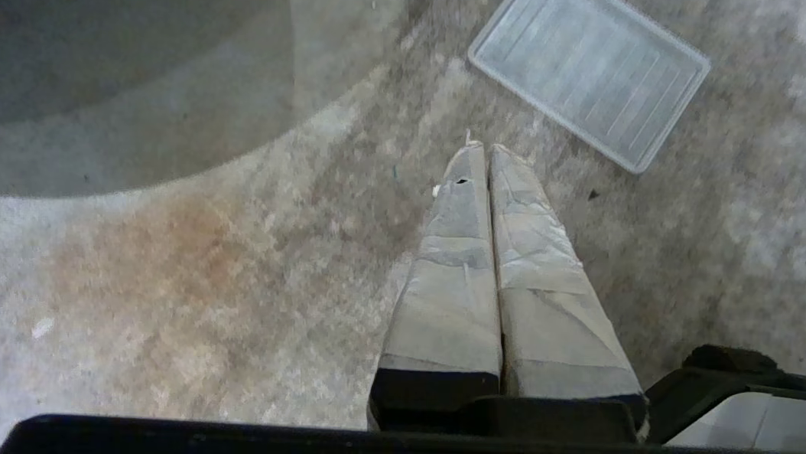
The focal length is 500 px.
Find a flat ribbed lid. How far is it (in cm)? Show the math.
Location: (592, 60)
Edges: (502, 2), (677, 120)
Apparent size = sqrt((677 - 502)^2 + (120 - 2)^2) = 211 px
Actual size ≈ 27.4 cm
Depth = focal length * actual size / apparent size = 500 * 27.4 / 211 = 64.9 cm
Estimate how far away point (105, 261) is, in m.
0.599
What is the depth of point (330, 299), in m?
0.599
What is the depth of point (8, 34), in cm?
63.1
